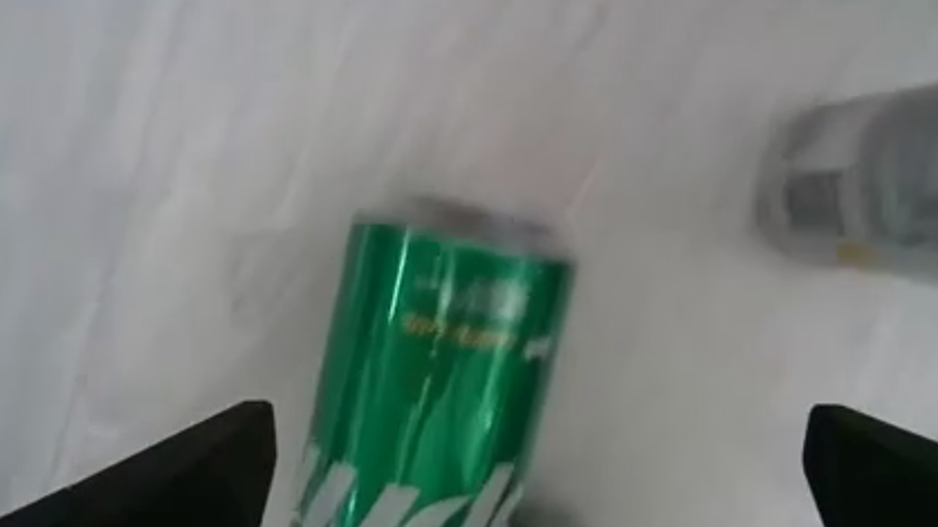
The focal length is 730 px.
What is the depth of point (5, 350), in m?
0.225
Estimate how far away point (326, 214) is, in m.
0.231
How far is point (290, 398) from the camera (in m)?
0.240
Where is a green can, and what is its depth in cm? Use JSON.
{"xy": [431, 429], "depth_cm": 18.1}
